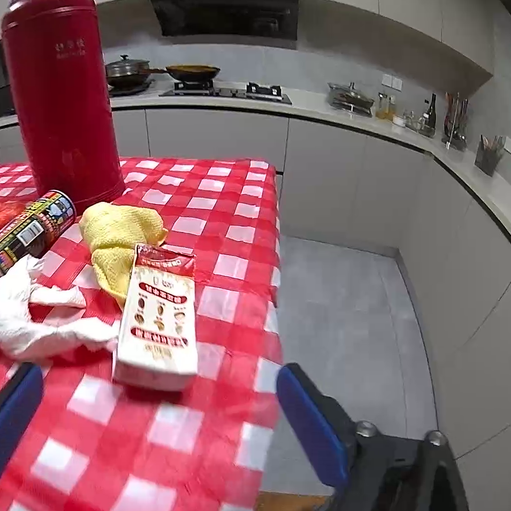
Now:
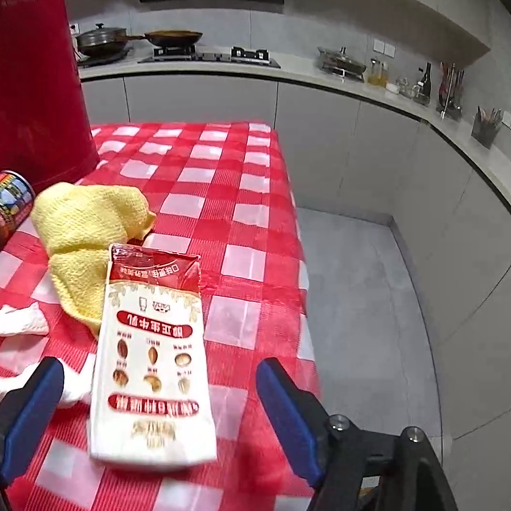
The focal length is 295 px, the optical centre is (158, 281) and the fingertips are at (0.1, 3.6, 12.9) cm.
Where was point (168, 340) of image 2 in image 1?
[171, 303]
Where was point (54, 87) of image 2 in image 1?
[93, 125]
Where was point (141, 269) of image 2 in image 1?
[156, 261]
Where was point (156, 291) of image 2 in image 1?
[165, 275]
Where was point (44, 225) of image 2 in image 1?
[89, 229]
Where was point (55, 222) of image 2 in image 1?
[98, 228]
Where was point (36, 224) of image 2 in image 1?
[83, 229]
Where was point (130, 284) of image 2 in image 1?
[148, 269]
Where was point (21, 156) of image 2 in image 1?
[65, 178]
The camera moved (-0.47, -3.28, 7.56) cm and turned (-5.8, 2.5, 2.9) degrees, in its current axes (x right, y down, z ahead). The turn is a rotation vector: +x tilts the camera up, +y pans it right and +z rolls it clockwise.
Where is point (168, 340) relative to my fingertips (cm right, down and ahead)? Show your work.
Same point in image 1: (171, 303)
Lens distortion: small
With the camera's turn undone = (171, 303) rotated by (5.8, -2.5, -2.9) degrees = (158, 273)
Shift in y = 273 − 340 = -67 px
Pixels from centre = 273 − 281 = -8 px
Depth = (focal length × move down − pixels from centre × move ahead) ÷ shift = (295 × (-3.28) − (-8) × 7.56) ÷ (-67) = (-967.6 − (-60.48)) ÷ (-67) = -907.12 ÷ (-67) = 13.5 cm
Right of the camera = (x − centre x) × depth ÷ focal length = (168 − 158) × 13.5 ÷ 295 = 0.5 cm
Down from the camera = (y − centre y) × depth ÷ focal length = (340 − 281) × 13.5 ÷ 295 = 2.7 cm
Offset = (right, down, depth) − fingertips = (0.5, 2.7, 13.5) − (0.1, 3.6, 12.9) = (0.4, -0.9, 0.6) cm
If I closed now, would that point be between the fingertips? maybe
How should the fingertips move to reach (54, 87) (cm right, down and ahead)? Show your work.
Same point in image 1: (93, 125)
Lens distortion: too large to triangulate
Depth ≈ 22.5 cm
Right of the camera ≈ -9.9 cm
Down from the camera ≈ -18.7 cm
Offset = (right, down, depth) − fingertips = (-9.9, -18.7, 22.5) − (0.1, 3.6, 12.9) = (-10.0, -22.3, 9.6) cm
If I closed now, would that point be between the fingertips? no
